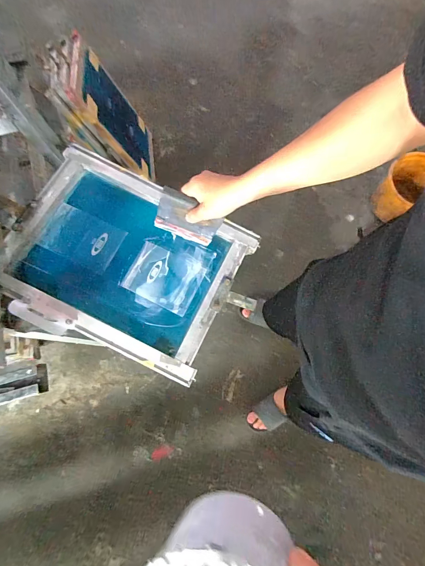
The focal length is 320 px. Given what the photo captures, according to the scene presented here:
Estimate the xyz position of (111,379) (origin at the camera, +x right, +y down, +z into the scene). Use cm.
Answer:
(-42.2, 40.4, 133.1)

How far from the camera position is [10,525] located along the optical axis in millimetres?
1266

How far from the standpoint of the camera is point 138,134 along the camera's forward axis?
5.001 ft

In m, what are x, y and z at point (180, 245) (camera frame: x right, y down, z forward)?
(-0.074, -0.089, 0.742)

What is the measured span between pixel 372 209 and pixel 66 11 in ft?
6.45

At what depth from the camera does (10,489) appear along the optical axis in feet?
4.28

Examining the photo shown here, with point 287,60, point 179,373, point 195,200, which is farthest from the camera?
point 287,60

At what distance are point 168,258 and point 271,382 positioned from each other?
32.74 inches

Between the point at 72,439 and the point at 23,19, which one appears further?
the point at 23,19

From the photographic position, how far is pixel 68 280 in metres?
0.70

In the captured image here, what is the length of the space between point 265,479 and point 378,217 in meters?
1.25

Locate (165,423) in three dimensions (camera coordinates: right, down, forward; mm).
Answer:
(-190, 570, 1287)

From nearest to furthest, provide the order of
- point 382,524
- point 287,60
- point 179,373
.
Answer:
point 179,373 < point 382,524 < point 287,60

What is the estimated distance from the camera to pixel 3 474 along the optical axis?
1.31 metres

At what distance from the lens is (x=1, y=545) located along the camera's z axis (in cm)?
124.4

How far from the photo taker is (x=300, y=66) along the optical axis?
65.43 inches

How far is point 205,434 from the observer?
127.7cm

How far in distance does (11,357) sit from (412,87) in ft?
3.87

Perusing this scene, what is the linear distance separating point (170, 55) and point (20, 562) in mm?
2419

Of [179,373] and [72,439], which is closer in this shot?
[179,373]

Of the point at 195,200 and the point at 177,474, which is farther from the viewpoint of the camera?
the point at 177,474

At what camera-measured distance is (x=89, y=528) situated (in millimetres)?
1261

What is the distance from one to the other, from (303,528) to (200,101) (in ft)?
6.33
